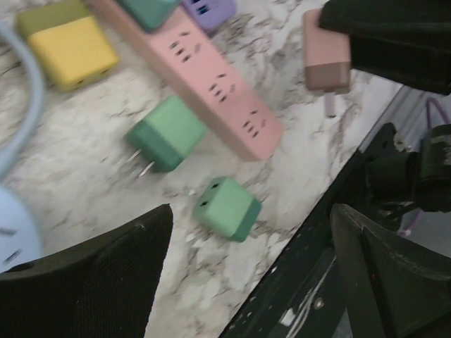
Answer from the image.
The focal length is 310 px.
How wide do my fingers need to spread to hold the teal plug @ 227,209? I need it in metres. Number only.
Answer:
0.050
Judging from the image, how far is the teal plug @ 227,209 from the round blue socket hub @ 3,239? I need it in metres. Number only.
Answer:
0.140
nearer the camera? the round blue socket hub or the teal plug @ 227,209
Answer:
round blue socket hub
